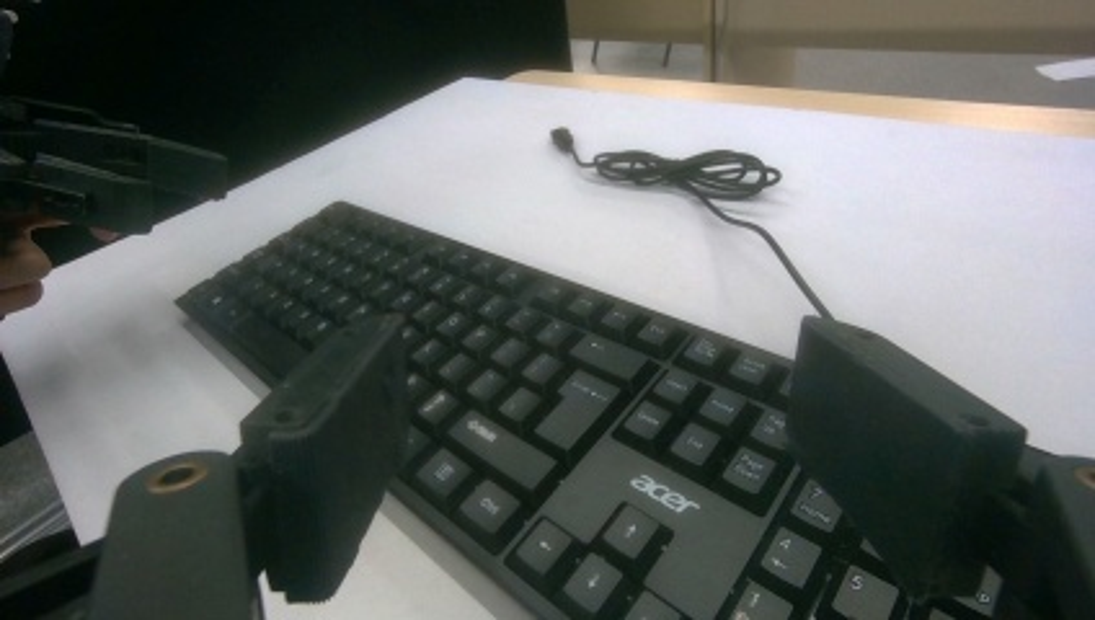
Input: Depth to the arrow key at (634,530), please. Tell me briefly.
Output: Somewhere near 17.3 cm.
Input: What's the actual width across the arrow key at (634,530)? Tell me briefly.
Output: That'd be about 1.2 cm.
